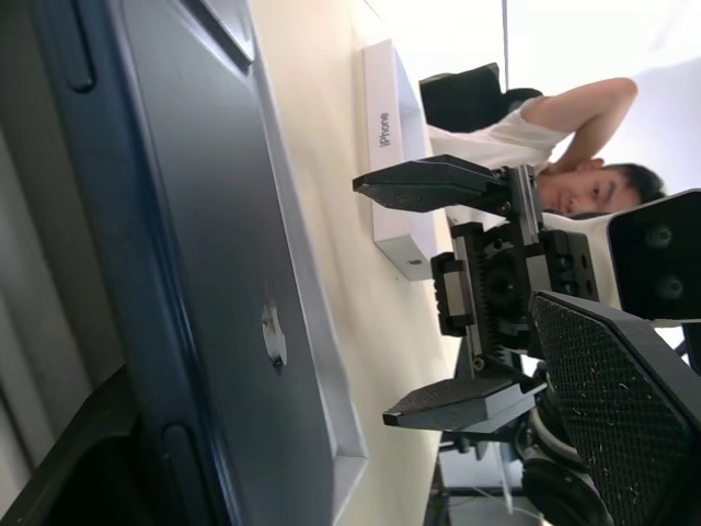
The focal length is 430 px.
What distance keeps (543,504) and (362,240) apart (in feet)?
0.755

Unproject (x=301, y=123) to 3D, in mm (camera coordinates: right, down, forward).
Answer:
(-26, -76, 230)

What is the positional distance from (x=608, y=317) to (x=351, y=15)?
1.192 feet

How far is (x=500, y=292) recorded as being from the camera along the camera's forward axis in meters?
0.175

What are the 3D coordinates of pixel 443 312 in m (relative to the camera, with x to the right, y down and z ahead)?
(0.039, 0.020, 0.183)

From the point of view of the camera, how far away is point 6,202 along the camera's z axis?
0.070 meters

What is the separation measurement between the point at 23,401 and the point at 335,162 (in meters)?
0.222

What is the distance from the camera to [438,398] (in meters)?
0.141

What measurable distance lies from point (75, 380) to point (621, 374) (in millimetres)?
91

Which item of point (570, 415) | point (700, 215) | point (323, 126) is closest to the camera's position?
point (570, 415)

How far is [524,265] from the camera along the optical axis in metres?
0.161

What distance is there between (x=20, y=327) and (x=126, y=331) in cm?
2.8

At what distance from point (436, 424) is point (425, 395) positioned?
1.4cm

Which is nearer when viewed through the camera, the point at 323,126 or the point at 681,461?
the point at 681,461

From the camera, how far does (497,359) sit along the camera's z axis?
170 millimetres

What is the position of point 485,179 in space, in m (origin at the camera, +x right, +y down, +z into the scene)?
(0.051, -0.033, 0.162)

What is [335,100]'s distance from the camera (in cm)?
28.7

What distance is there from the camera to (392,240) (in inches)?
11.96

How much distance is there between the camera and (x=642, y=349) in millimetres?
67

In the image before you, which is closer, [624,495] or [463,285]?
[624,495]

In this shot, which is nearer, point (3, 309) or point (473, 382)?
point (3, 309)

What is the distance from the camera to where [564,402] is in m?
0.086

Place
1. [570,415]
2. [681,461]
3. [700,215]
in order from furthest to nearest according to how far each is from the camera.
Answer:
[700,215] → [570,415] → [681,461]
